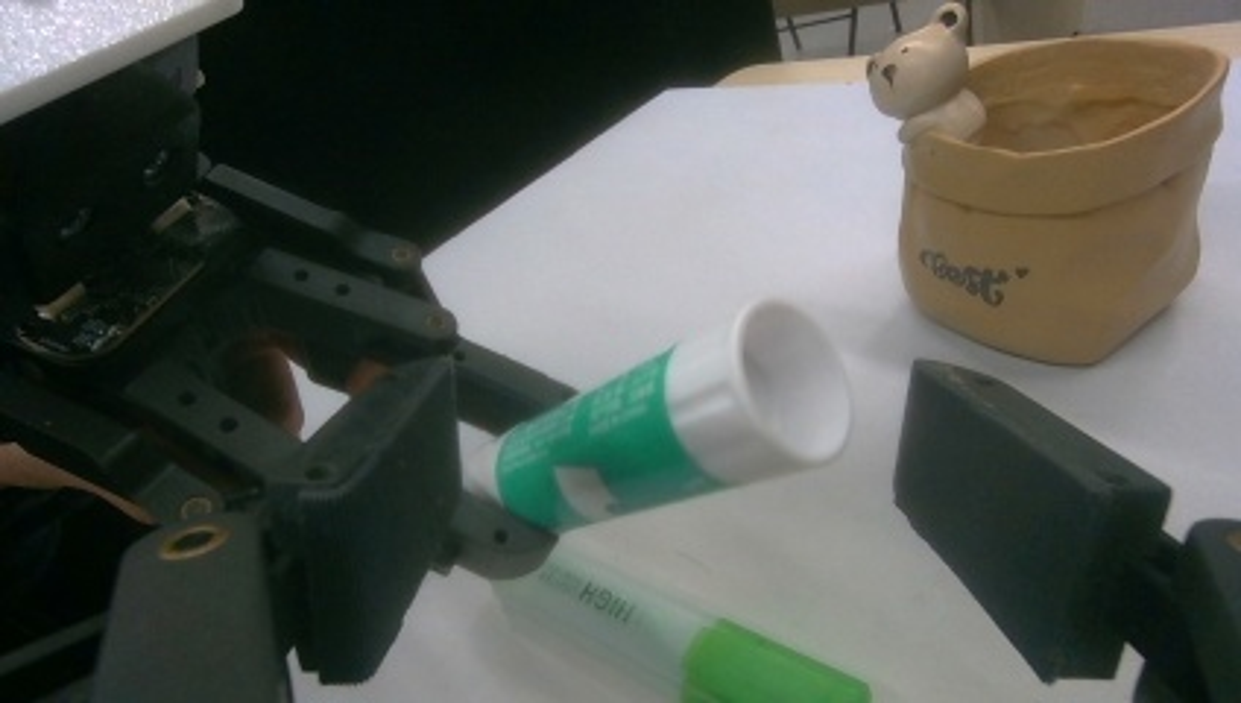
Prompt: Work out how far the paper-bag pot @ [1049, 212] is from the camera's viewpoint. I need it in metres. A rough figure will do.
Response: That's 0.17 m.

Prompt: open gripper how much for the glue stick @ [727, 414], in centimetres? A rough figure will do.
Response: 2 cm

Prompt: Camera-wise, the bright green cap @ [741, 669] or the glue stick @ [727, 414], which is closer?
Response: The glue stick, it seems.

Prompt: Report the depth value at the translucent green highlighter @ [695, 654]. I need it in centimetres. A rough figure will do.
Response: It's about 16 cm away.

